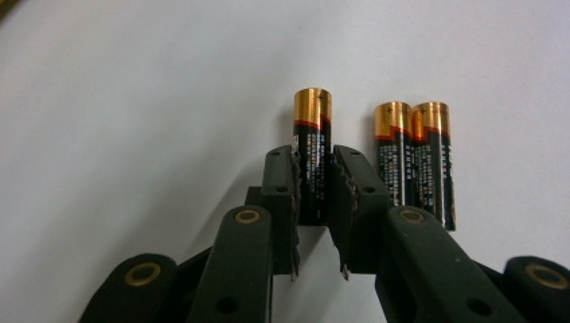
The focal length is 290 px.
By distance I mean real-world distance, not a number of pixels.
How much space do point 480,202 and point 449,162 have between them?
0.026 metres

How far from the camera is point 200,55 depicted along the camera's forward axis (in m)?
0.127

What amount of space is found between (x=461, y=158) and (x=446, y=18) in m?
0.068

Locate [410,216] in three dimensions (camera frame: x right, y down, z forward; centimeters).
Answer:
(2.9, 1.3, 6.8)

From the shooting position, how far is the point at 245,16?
0.133 metres

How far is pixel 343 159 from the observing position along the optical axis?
0.283 ft

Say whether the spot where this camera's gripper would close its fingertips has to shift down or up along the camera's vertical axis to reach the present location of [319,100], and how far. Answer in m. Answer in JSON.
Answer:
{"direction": "up", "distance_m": 0.027}

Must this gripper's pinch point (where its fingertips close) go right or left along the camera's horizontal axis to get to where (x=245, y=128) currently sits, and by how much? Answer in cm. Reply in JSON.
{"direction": "left", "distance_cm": 2.6}

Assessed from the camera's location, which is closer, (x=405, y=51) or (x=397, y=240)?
(x=397, y=240)

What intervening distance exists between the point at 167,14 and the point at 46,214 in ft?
0.318

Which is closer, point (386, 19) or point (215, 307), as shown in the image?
point (215, 307)

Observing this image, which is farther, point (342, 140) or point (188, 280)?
point (342, 140)

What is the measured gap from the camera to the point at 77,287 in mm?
104

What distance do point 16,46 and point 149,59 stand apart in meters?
0.057

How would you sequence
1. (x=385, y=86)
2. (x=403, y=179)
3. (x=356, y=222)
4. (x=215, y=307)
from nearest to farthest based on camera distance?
(x=215, y=307) < (x=356, y=222) < (x=403, y=179) < (x=385, y=86)

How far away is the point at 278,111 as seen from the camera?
122 millimetres

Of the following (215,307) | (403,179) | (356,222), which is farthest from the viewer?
(403,179)

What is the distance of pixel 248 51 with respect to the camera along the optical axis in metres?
0.129

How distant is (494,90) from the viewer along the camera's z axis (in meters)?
0.129

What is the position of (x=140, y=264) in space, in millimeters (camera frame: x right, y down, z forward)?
(-30, 21, 60)

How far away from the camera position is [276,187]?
73mm

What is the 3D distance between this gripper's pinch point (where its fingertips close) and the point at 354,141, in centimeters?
2.6

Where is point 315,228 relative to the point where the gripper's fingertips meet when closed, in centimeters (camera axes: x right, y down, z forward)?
(0.2, 1.8, -0.2)

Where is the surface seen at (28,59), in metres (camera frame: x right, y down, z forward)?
(-0.109, -0.043, 0.124)

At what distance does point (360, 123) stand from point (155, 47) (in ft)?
0.312

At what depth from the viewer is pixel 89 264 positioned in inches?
4.16
